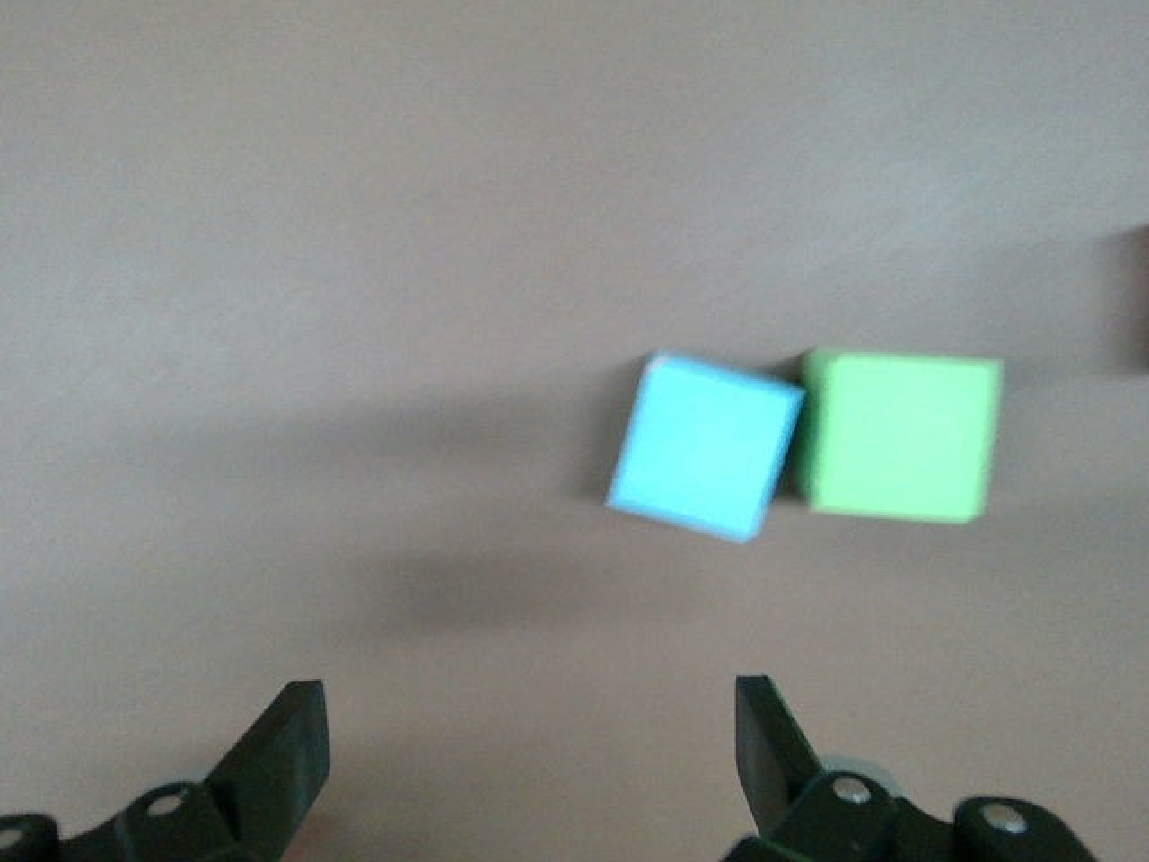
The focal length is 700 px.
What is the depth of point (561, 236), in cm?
32.4
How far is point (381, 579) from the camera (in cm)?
36.2
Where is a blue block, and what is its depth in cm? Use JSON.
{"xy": [711, 426], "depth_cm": 26.9}
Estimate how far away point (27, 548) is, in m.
0.383
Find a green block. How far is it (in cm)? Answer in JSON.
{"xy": [894, 435], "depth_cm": 26.1}
